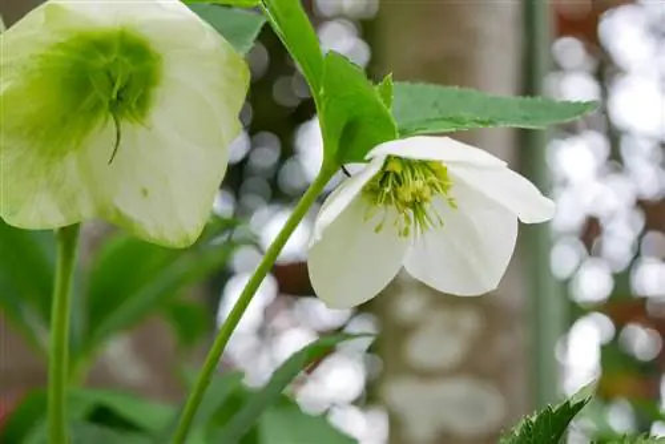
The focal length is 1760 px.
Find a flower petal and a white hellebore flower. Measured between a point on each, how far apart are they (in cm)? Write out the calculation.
Flower petal: at (169, 164), depth ~ 40.8 cm
White hellebore flower: at (420, 222), depth ~ 43.5 cm
Difference across the image ~ 6.1 cm
Depth difference = 43.5 - 40.8 = 2.7 cm
Total distance = sqrt(difference across the image**2 + depth difference**2) = sqrt(6.1**2 + 2.7**2) = 6.7 cm
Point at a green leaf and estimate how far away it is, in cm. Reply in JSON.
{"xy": [472, 109], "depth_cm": 40.8}
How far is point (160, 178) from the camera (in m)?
0.408
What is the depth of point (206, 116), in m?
0.400
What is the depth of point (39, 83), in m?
0.407
